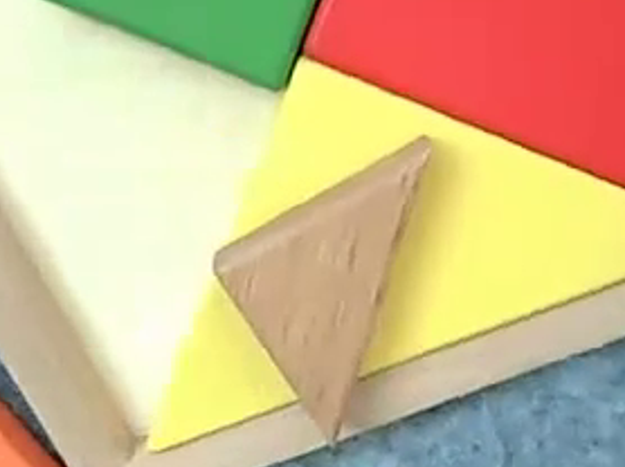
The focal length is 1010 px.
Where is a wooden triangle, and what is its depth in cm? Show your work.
Position in the image: (324, 275)
Edges: (232, 244), (382, 291)
Size in the image = √((382 − 232)² + (291 − 244)²) = 157 px
Real size ≈ 2.2 cm
Depth = focal length × real size ÷ size in the image = 1010 × 2.2 ÷ 157 = 14.2 cm
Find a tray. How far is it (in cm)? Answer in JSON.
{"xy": [504, 358], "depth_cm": 16.0}
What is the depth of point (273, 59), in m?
0.138
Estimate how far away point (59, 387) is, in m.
0.164
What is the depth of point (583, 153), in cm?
14.3
